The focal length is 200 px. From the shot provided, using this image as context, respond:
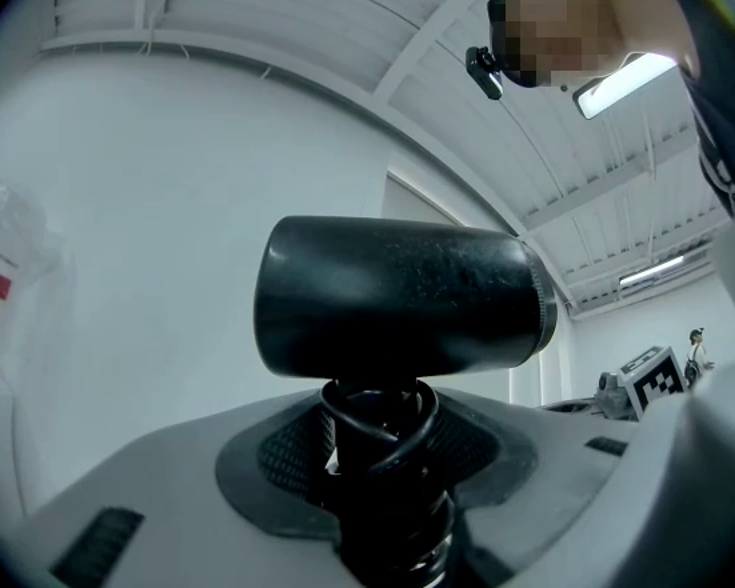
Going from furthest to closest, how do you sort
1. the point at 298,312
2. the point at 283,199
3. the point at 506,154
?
1. the point at 506,154
2. the point at 283,199
3. the point at 298,312

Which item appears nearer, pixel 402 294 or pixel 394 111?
pixel 402 294

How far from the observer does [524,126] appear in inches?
40.53

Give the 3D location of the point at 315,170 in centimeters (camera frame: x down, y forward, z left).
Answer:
(-55.4, 80.6, 23.7)

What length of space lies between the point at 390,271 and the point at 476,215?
1990mm

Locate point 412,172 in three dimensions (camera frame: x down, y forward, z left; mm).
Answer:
(-898, 1328, -328)

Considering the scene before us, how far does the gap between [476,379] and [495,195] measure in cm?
154.2

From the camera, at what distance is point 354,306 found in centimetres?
8.2

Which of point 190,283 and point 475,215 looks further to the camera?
point 475,215

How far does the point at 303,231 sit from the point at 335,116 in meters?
1.460

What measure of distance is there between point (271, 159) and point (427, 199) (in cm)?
119.6

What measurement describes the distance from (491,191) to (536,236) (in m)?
1.173

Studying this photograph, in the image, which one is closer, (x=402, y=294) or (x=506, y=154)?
(x=402, y=294)

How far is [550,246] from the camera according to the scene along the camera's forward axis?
2.084 metres

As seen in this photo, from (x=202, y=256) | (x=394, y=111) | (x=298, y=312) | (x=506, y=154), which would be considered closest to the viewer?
(x=298, y=312)

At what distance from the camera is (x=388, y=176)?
1350 mm

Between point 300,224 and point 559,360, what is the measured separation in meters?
3.654

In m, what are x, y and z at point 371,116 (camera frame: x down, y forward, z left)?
(-1.318, 1.204, -0.016)

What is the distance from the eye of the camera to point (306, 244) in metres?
0.085

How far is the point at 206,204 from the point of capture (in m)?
0.527

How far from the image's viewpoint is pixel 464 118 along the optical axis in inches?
44.06

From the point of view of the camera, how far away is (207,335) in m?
0.448

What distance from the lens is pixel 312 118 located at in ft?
3.004
